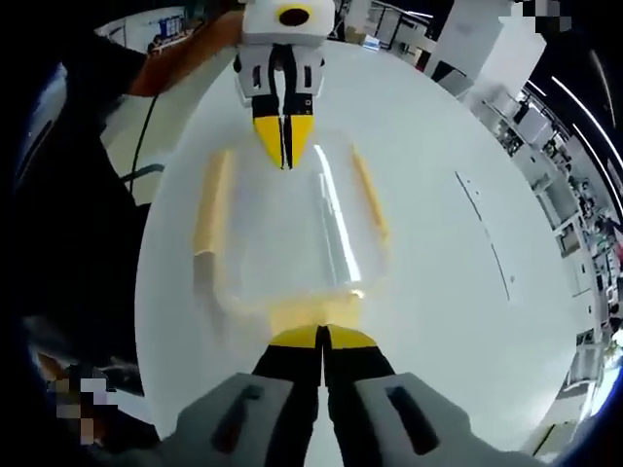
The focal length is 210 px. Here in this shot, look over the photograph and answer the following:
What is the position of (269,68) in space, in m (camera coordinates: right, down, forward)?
(-0.049, -0.152, 0.134)

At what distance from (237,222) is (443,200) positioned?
335 mm

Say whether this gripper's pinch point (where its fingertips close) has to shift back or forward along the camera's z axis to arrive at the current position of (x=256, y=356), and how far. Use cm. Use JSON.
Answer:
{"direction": "forward", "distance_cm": 4.5}

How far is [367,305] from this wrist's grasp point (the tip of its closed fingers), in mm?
99

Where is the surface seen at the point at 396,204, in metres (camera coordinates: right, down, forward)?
(0.110, -0.048, 0.292)

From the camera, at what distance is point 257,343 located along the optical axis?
0.586 ft

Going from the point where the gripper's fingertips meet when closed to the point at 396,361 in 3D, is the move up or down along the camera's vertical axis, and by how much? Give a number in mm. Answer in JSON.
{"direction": "down", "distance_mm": 84}

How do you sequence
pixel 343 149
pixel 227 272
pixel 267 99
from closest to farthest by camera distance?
pixel 267 99, pixel 227 272, pixel 343 149

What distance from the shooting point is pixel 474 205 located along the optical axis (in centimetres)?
33.8

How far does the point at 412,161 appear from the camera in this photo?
355 millimetres

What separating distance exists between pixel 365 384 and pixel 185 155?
1.265 feet

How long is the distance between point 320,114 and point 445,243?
13.65 inches

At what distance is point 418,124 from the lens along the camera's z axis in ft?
1.48

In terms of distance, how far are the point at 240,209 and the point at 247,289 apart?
0.10m

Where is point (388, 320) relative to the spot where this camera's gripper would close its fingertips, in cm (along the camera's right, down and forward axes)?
(6.3, 3.9, 8.3)

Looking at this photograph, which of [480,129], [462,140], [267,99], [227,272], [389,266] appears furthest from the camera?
[480,129]

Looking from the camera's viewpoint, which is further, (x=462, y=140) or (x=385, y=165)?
(x=462, y=140)

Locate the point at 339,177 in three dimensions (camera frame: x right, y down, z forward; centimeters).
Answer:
(2.4, -8.9, 29.7)

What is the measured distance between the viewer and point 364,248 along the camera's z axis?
9.77 inches

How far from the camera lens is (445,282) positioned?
245 mm

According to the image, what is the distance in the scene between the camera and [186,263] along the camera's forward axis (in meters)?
0.20

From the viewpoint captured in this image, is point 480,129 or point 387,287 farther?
point 480,129

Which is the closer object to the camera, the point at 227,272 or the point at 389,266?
the point at 227,272

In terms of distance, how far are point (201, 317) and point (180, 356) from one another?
55mm

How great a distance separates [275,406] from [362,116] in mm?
499

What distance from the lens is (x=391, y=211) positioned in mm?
283

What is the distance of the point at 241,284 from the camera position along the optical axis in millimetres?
204
